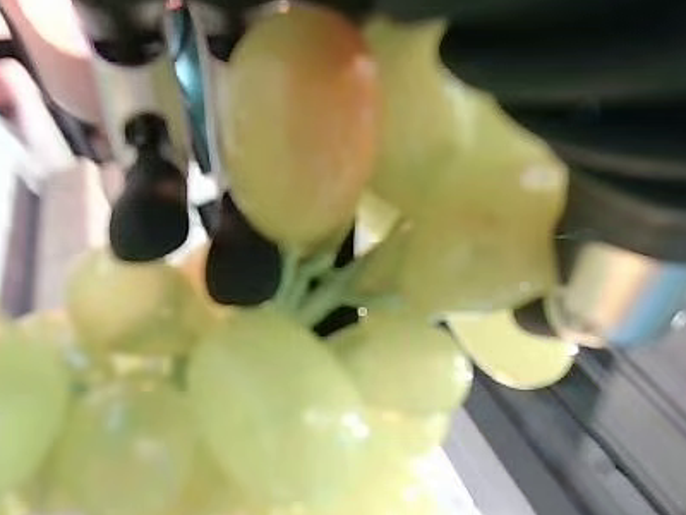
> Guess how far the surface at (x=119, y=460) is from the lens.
About 7.1 cm from the camera.
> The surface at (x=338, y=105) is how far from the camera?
The depth is 8.6 cm.
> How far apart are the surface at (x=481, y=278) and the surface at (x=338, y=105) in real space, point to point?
Looks like 4.1 cm.
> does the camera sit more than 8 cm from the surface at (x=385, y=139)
yes
